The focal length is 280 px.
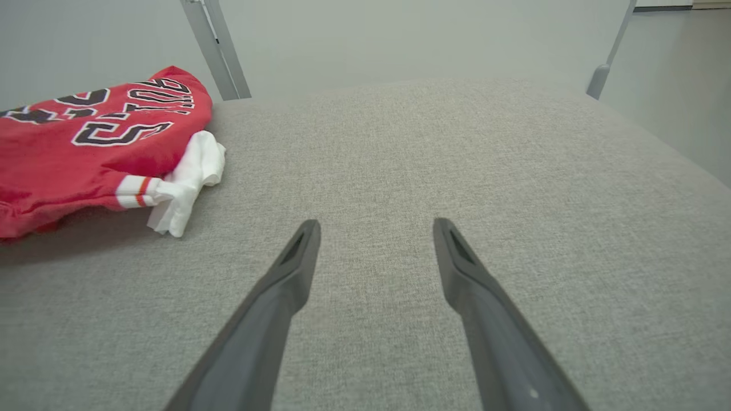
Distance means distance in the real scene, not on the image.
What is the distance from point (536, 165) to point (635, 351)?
0.141 metres

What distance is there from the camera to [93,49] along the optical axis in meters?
0.610

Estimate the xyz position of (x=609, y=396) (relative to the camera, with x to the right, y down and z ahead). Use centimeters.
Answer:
(10.9, 8.5, 12.0)

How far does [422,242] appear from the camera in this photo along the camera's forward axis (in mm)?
178

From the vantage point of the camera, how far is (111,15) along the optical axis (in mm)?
573

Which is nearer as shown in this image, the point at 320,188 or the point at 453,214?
the point at 453,214

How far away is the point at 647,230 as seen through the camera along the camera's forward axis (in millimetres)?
176

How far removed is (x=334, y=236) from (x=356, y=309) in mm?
52

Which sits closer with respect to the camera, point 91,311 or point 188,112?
point 91,311

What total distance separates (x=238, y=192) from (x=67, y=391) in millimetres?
148

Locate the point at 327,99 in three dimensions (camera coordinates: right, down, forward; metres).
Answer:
(-0.047, -0.136, 0.359)

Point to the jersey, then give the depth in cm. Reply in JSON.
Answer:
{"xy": [96, 142], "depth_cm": 21.0}

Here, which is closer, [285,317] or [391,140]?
[285,317]

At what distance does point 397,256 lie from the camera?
0.172m

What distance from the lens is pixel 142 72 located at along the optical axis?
65.5cm

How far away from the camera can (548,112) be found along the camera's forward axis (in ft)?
0.963

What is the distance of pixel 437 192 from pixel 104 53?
33.29 inches

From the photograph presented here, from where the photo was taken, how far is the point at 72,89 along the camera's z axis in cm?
65.5
